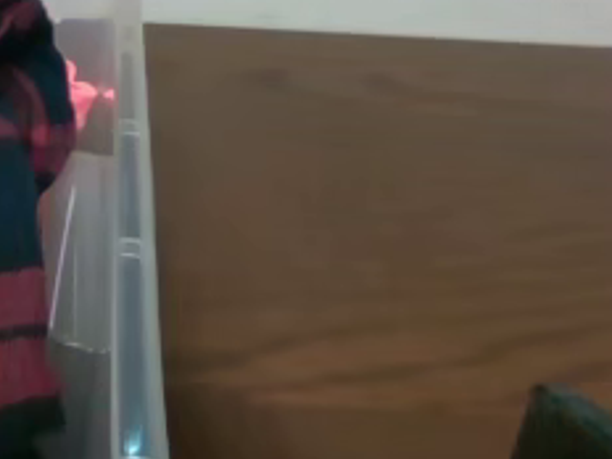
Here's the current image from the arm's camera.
(1) What depth does the camera see the spot at 38,72 at (cm)?
Solution: 26.5
(2) What distance separates the spot at 217,225 from the camera (cm)?
Solution: 41.8
(3) From this vantage point, how far off is the spot at 360,349 (cm)?
Solution: 37.0
(4) What's the camera's distance to the spot at 486,259 (cm)?
Solution: 43.5
(5) how far the spot at 217,225 from the spot at 360,349
I need it in cm.
Solution: 9.3
(6) I'm wondering how far the spot at 246,444 is from the spot at 486,259. I need it in cm.
Solution: 16.8
